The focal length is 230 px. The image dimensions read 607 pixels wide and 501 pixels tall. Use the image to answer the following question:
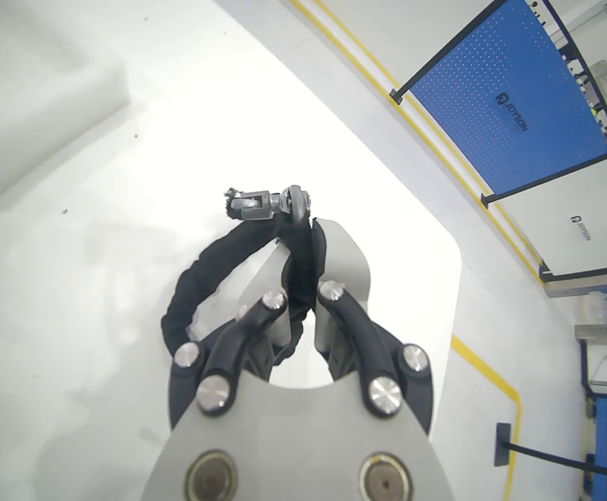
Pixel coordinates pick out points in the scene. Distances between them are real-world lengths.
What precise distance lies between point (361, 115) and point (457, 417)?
223.3 centimetres

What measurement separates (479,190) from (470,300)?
1308 mm

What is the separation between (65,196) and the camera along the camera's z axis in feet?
0.598

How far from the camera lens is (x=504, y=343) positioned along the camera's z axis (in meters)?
1.859

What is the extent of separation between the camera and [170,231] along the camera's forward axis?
21.7cm

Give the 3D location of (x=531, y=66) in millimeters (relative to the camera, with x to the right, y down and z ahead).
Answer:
(1661, -1269, 1445)

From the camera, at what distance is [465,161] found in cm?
227.0

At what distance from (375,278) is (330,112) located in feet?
0.906

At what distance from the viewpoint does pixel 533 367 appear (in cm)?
200.4

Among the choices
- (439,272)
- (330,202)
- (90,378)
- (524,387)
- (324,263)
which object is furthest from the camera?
(524,387)

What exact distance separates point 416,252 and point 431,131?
7.741 ft

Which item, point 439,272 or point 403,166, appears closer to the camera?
point 439,272

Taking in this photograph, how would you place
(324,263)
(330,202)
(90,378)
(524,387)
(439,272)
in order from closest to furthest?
(324,263) → (90,378) → (330,202) → (439,272) → (524,387)

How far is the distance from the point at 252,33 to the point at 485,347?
112.61 inches

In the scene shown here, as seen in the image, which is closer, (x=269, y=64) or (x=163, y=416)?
(x=163, y=416)

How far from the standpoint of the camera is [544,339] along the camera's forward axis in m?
2.255

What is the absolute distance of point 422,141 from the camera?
6.812 ft

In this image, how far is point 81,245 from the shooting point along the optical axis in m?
0.180

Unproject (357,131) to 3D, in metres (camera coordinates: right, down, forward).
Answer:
(0.419, -0.825, 1.677)

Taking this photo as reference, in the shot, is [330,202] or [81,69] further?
[330,202]

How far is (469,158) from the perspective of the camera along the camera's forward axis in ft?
7.098

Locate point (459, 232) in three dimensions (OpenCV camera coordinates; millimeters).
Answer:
(1388, -88, 1962)

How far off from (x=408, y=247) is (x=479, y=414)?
196.2 centimetres
